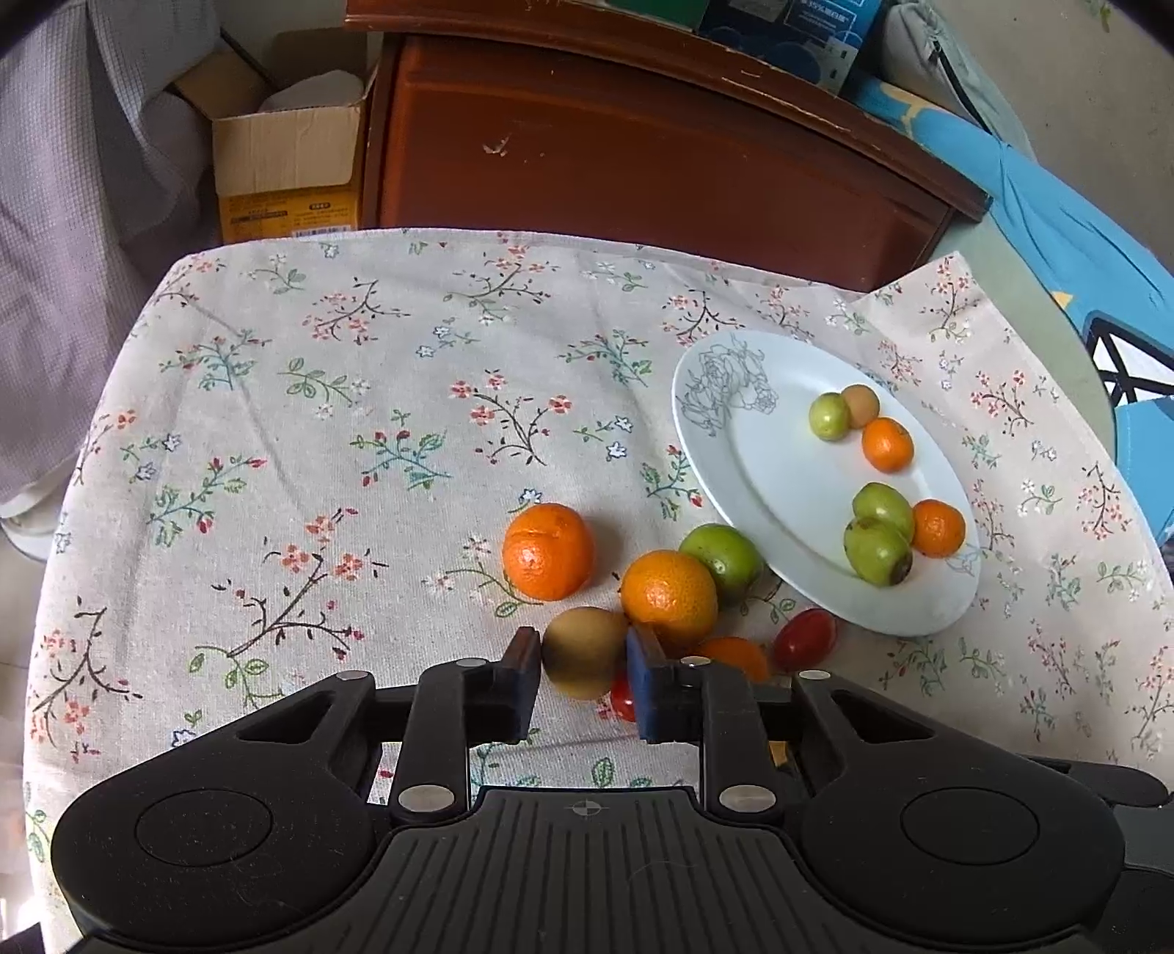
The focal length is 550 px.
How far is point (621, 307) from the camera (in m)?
0.31
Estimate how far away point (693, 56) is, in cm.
22.2
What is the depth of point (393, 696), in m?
0.10
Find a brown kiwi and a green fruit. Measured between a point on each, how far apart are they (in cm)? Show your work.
Brown kiwi: at (584, 652), depth: about 15.1 cm
Green fruit: at (722, 562), depth: about 19.5 cm
Offset across the image: about 5.4 cm
Depth offset = 19.5 - 15.1 = 4.4 cm
Straight-line distance = sqrt(offset across the image^2 + depth offset^2) = sqrt(5.4^2 + 4.4^2) = 7.0 cm
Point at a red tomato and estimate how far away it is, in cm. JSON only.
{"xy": [804, 639], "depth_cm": 19.5}
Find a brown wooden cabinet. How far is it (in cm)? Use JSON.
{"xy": [661, 162], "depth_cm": 29.5}
